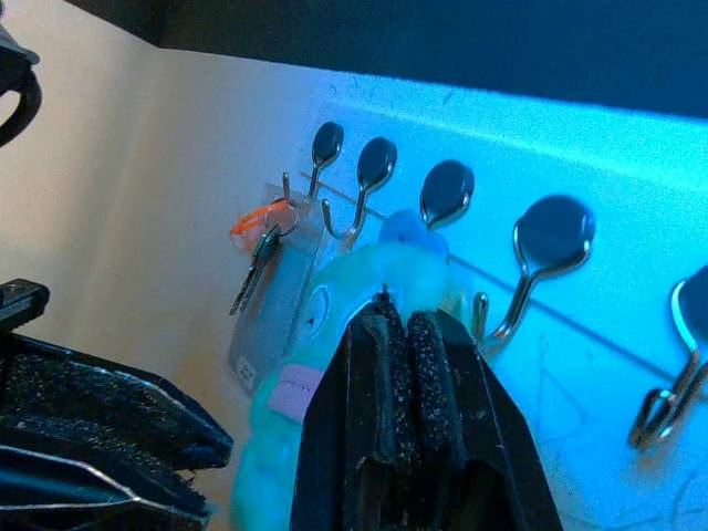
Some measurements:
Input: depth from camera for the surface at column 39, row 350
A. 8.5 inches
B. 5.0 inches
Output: B
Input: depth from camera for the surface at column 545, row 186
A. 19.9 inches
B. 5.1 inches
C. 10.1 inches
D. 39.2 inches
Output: B
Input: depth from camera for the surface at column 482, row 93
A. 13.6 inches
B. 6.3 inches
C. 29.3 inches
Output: B
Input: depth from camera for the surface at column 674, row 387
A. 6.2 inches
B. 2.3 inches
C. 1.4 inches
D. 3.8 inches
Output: D
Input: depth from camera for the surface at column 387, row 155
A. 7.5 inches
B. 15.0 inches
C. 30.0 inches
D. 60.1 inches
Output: A
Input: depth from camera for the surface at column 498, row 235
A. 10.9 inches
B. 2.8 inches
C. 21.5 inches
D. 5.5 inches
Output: D
